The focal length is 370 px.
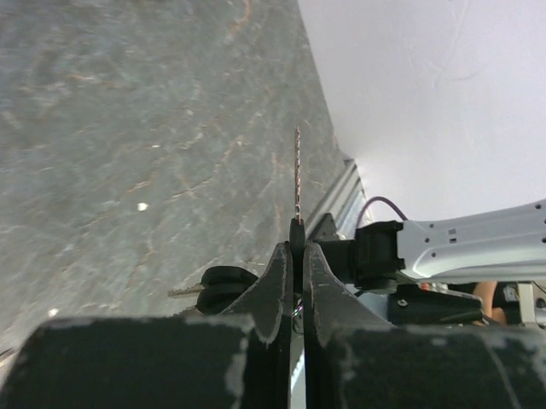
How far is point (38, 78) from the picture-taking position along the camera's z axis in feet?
0.818

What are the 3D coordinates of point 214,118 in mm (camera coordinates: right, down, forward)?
(-61, -91, 396)

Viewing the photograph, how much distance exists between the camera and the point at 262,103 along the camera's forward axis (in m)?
0.481

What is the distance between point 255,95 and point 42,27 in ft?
0.826

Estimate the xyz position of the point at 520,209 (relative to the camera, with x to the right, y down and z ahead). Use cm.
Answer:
(24.9, 0.5, 34.9)

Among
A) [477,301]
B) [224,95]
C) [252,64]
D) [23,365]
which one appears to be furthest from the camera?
[477,301]

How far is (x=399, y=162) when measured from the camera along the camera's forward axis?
2.381 feet

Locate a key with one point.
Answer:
(297,174)

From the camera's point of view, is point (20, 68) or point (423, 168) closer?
point (20, 68)

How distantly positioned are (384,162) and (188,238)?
1.677ft

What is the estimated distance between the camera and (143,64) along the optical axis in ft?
1.063

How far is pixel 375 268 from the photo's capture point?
0.440 m

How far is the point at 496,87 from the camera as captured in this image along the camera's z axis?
59.1 cm

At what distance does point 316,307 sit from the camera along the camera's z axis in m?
0.083

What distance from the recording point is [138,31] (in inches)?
12.74

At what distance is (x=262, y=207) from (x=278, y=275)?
1.146 feet

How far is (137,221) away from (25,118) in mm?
101

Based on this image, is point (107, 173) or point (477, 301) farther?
point (477, 301)
